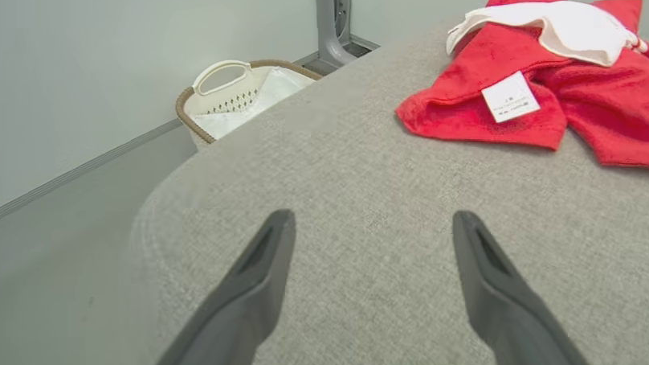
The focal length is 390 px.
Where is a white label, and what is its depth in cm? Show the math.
Pixel: (510, 99)
Opposite edges: (490, 109), (530, 89)
Size in the image = √((530 − 490)² + (109 − 89)²) = 45 px
Physical size ≈ 2.6 cm
Depth = focal length × physical size / size in the image = 390 × 2.6 / 45 = 22.5 cm
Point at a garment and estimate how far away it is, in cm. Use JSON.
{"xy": [624, 103], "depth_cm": 23.2}
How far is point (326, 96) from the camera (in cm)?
28.3
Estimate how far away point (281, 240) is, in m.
0.09
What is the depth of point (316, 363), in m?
0.16
